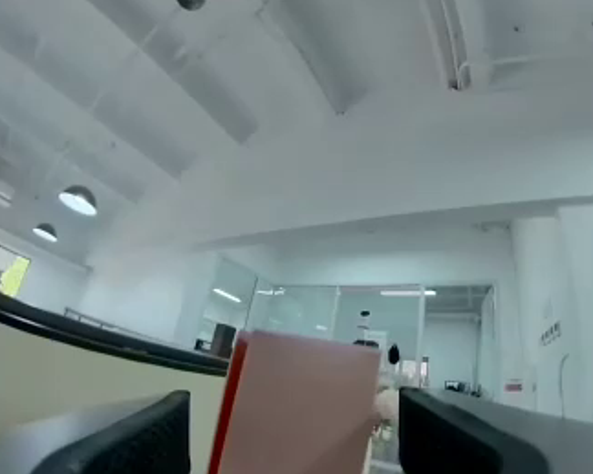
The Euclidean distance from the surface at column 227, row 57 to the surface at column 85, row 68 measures 1.9 m.
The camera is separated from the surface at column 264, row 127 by 3.4 m.
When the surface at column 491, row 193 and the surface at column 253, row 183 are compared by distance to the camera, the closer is the surface at column 491, row 193.
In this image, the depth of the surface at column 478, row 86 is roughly 1.9 m.
